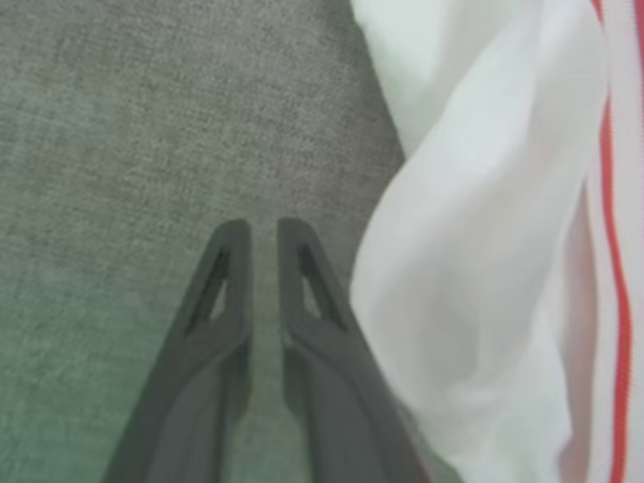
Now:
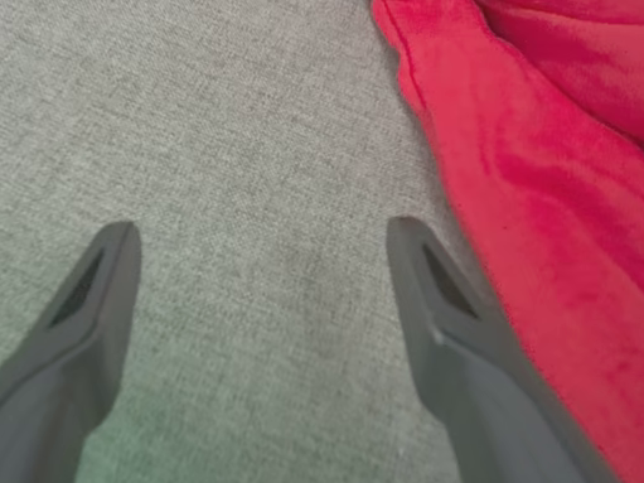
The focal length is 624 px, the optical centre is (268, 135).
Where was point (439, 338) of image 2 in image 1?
on the gripper
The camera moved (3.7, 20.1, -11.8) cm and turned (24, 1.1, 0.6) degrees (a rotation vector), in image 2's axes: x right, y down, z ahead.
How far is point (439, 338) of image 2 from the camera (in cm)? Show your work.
Same point in image 1: it moves with the camera, so can't triangulate
Estimated depth ≈ 7.7 cm
